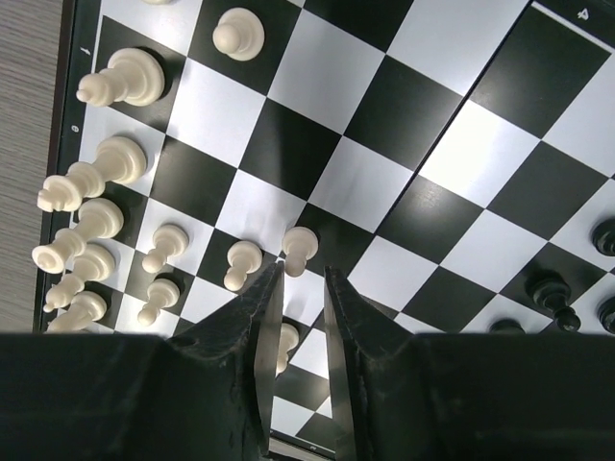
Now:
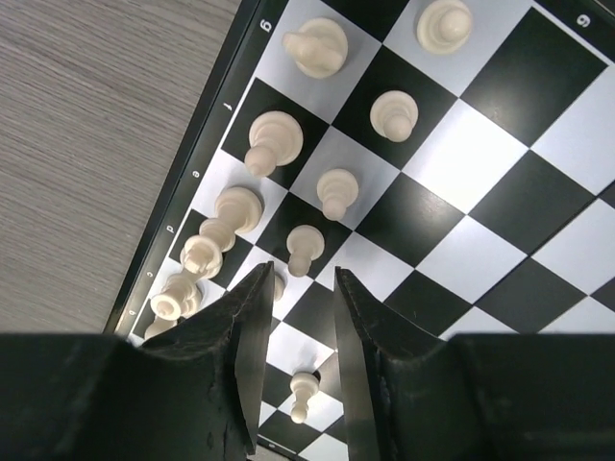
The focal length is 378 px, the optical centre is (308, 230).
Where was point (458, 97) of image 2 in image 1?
[302, 7]
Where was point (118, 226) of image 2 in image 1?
[29, 200]
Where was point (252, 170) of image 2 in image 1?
[80, 95]
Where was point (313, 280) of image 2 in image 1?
[214, 228]
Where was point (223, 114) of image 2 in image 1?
[83, 61]
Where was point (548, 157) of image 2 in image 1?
[406, 61]
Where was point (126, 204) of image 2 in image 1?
[31, 175]
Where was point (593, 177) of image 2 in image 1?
[457, 76]
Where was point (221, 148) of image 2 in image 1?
hidden
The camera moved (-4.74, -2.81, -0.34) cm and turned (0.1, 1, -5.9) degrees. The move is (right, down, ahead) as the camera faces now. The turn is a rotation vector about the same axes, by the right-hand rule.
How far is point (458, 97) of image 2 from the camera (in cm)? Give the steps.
Same point in image 1: (302, 7)
Lens distortion: small
Corrected for the turn = (302, 7) rotated by (-0.1, -1, 5.9) degrees = (318, 8)
Parallax in x = 318 - 458 = -140 px
Pixels from centre = 318 - 308 = 10 px
Depth = (focal length * move right - pixels from centre * move ahead) / parallax = (378 * (-4.74) - 10 * (-0.34)) / (-140) = (-1791.72 - (-3.4)) / (-140) = -1788.32 / (-140) = 12.8 cm
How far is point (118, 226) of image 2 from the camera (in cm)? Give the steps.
Same point in image 1: (29, 200)
Lens distortion: small
Corrected for the turn = (29, 200) rotated by (-0.1, -1, 5.9) degrees = (23, 171)
Parallax in x = 23 - 118 = -95 px
Pixels from centre = 23 - 308 = -285 px
Depth = (focal length * move right - pixels from centre * move ahead) / parallax = (378 * (-4.74) - (-285) * (-0.34)) / (-95) = (-1791.72 - 96.9) / (-95) = -1888.62 / (-95) = 19.9 cm
